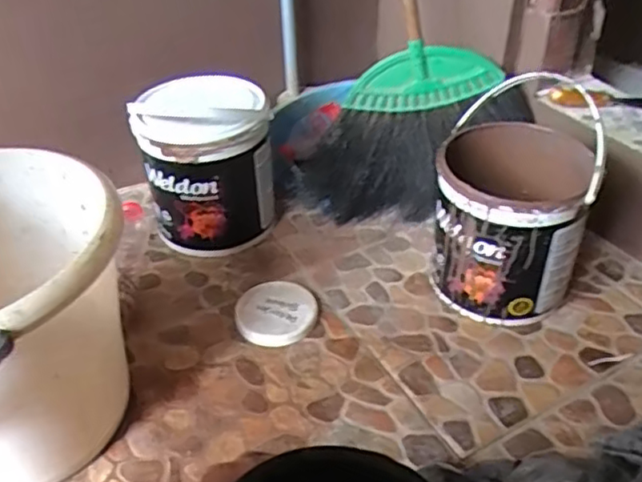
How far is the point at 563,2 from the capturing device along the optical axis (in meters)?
0.82

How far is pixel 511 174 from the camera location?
2.651 ft

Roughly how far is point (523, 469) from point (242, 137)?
0.48m

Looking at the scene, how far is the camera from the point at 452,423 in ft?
2.17

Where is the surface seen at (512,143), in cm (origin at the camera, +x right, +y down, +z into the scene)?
(23.8, -12.1, 78.2)

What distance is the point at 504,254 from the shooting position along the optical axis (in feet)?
2.28

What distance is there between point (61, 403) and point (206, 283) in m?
0.32

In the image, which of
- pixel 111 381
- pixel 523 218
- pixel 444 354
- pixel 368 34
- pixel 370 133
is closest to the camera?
pixel 111 381

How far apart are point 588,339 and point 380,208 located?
1.118 ft

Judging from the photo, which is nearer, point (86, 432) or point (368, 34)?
point (86, 432)

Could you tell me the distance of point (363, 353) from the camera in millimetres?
735

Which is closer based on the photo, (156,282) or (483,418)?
(483,418)

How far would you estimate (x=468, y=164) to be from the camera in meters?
0.80

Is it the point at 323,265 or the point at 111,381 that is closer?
the point at 111,381

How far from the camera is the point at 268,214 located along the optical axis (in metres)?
0.88

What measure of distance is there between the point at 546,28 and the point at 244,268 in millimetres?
516

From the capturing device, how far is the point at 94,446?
608 millimetres

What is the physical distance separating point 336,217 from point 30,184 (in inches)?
16.95

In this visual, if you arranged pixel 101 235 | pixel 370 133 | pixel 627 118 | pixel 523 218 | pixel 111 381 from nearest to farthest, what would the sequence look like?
pixel 101 235, pixel 111 381, pixel 523 218, pixel 627 118, pixel 370 133

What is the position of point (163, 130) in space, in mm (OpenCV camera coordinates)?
(-198, -139, 793)

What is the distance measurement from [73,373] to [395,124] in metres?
0.59

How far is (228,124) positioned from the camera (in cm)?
77.9

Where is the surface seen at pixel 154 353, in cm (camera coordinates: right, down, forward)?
(-19.4, 13.1, 73.3)
